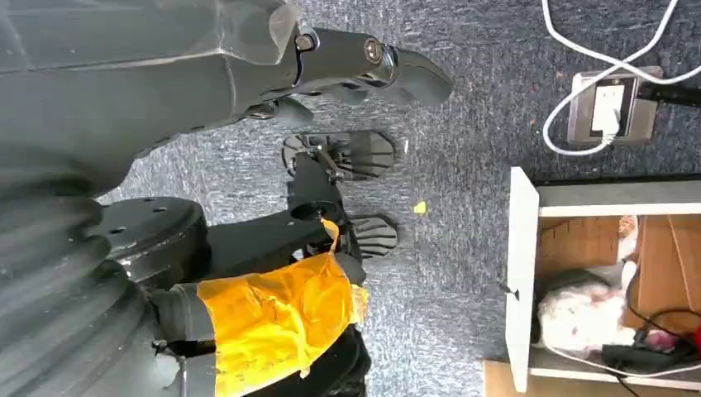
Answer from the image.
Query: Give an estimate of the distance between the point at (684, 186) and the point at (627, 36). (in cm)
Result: 25.5 centimeters
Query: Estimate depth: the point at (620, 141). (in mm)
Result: 593 millimeters
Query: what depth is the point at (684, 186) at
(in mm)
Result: 560 millimeters
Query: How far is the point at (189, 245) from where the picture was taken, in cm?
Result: 25.1 centimeters
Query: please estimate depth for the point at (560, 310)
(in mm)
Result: 632 millimeters
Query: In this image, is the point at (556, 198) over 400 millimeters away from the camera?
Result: yes
